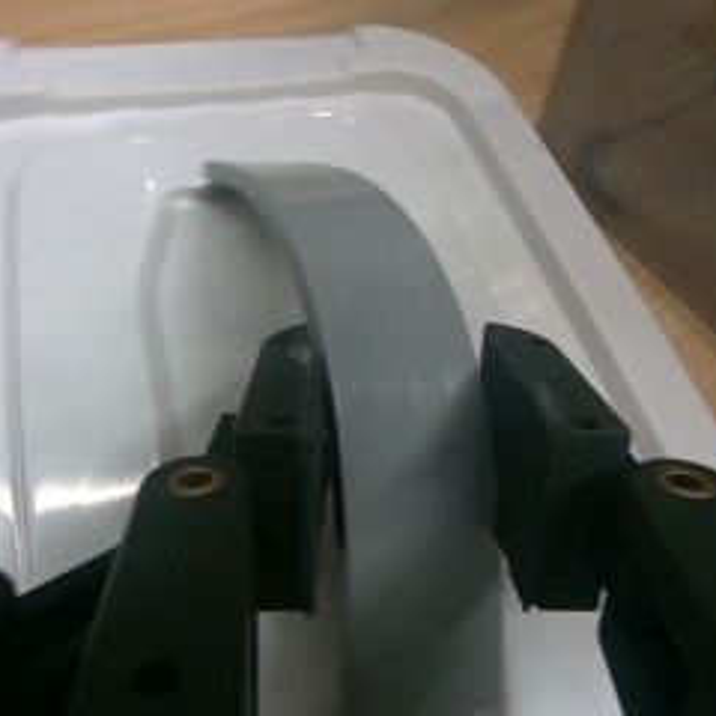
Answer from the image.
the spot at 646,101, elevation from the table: 0.000 m
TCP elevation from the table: 0.027 m
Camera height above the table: 0.126 m
